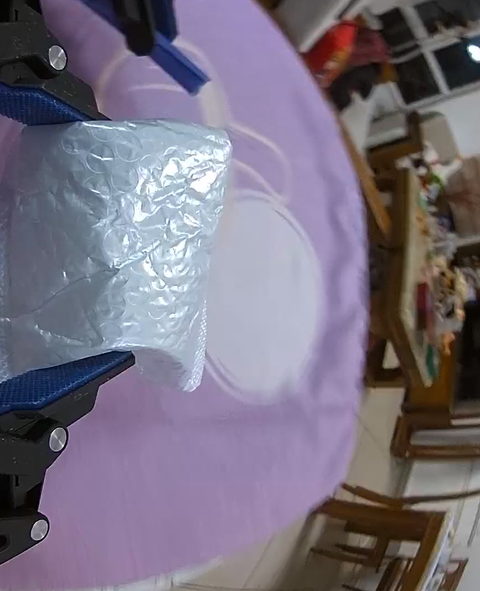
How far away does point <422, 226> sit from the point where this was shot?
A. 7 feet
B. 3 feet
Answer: A. 7 feet
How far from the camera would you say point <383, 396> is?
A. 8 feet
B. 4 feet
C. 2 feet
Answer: A. 8 feet
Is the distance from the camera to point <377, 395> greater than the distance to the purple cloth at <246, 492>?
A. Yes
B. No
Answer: A. Yes
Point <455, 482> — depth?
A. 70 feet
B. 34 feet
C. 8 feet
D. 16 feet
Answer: C. 8 feet
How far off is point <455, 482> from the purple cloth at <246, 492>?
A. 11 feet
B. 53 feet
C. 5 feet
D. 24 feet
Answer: A. 11 feet
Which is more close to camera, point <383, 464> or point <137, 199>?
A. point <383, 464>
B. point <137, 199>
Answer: B. point <137, 199>
